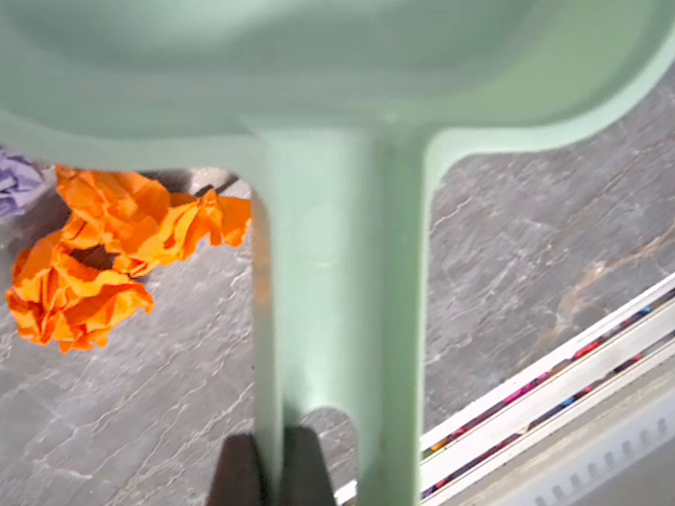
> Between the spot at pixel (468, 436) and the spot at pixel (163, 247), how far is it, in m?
0.20 metres.
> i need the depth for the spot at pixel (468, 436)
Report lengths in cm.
29 centimetres.
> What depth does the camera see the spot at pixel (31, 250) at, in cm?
14 centimetres.
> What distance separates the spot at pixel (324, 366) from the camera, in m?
0.10 metres.
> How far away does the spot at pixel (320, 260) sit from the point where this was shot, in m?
0.09 metres.
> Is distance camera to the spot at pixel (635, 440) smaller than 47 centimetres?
Yes.
